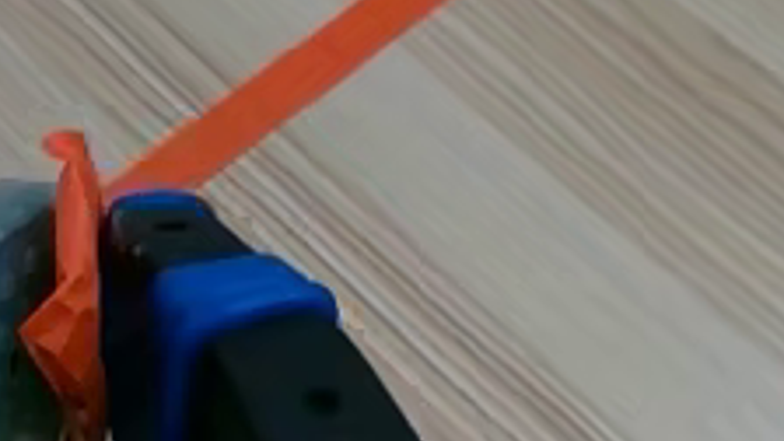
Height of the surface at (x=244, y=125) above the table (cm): 0.0
